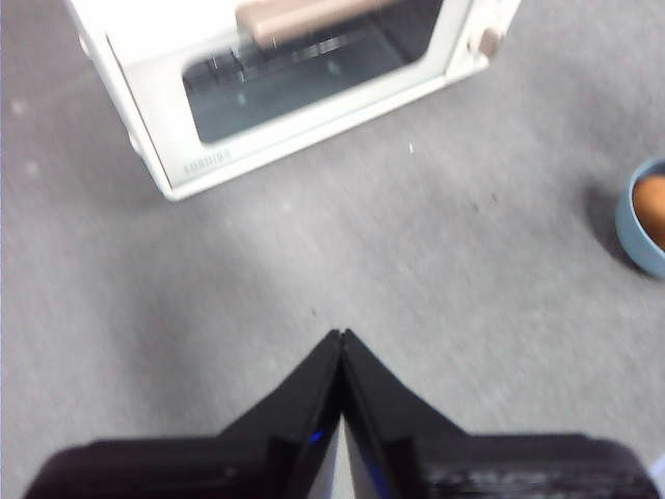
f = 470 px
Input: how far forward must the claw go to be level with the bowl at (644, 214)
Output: 31 centimetres.
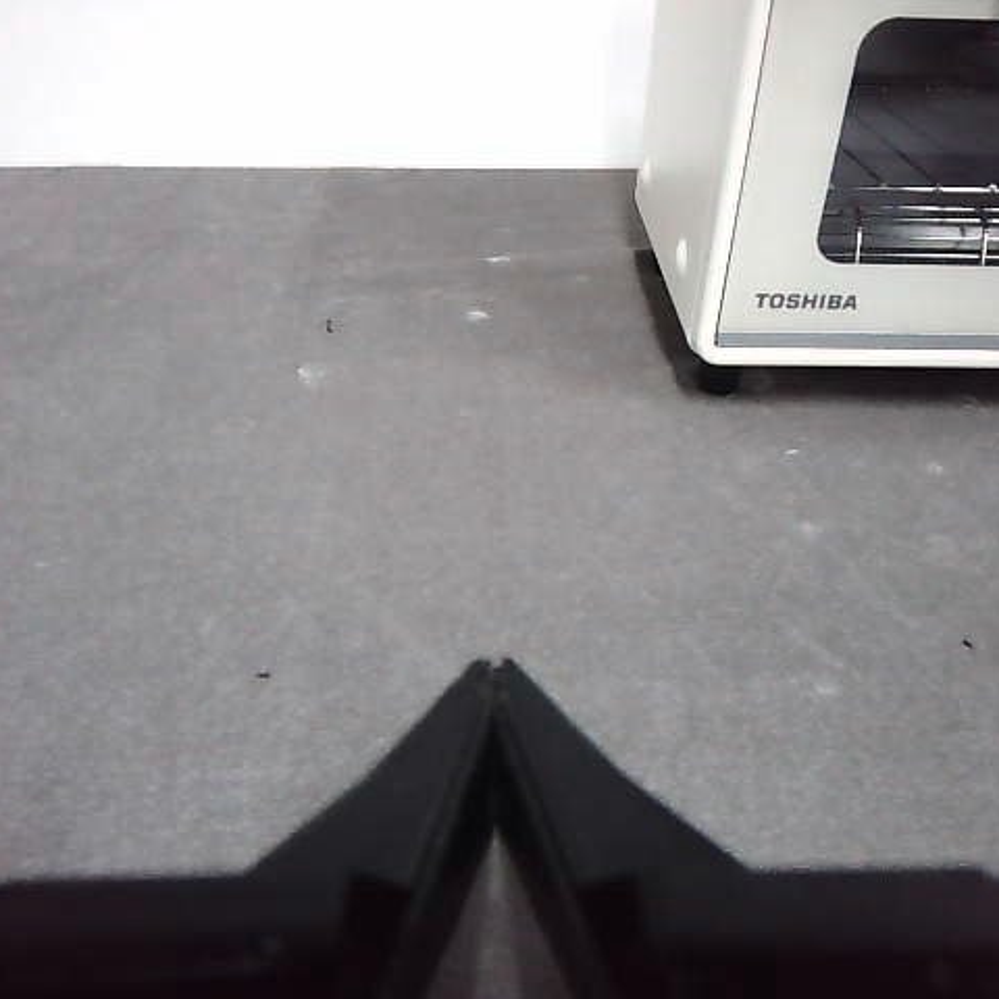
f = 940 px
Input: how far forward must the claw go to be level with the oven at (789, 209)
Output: 27 centimetres.
